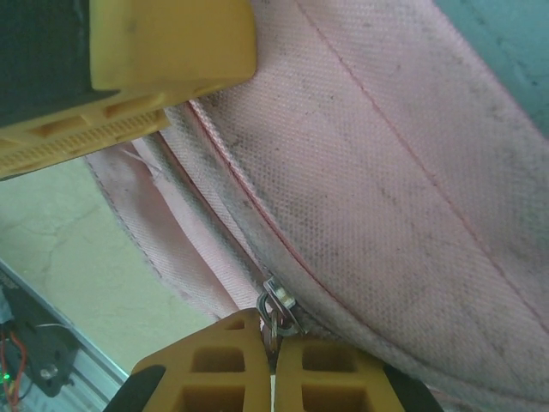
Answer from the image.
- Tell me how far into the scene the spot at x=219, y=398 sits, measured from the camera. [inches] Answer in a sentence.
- It's 2.3 inches away.
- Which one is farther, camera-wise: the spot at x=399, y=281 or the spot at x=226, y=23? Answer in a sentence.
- It would be the spot at x=399, y=281.
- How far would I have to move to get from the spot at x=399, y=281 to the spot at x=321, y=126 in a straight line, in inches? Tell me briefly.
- approx 1.9 inches
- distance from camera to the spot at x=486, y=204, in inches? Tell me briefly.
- Somewhere near 3.7 inches.
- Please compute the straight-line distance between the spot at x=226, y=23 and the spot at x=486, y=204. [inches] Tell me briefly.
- 3.3 inches or so.
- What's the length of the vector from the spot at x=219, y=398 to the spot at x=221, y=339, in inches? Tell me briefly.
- Straight line: 0.6 inches.
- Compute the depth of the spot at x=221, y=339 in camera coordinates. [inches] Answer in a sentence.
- That's 2.9 inches.
